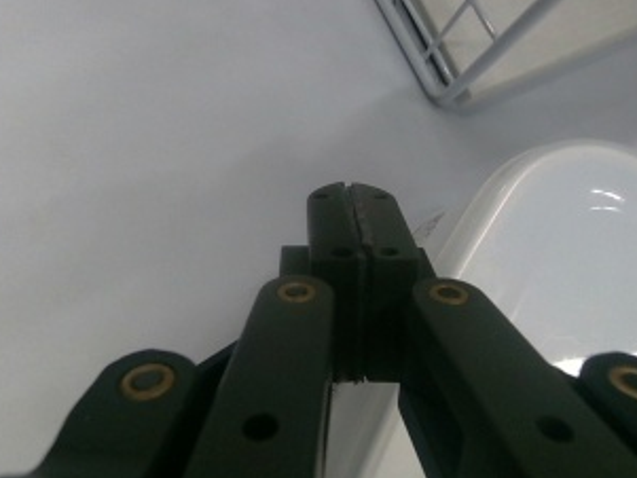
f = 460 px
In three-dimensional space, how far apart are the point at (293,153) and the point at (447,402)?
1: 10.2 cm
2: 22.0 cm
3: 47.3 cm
1
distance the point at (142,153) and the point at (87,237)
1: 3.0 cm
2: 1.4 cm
1
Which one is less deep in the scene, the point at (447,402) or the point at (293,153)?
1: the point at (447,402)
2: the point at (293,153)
1
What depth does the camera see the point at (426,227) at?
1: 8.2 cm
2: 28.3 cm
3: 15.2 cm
3
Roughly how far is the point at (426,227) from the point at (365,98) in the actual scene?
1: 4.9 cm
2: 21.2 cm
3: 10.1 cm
1
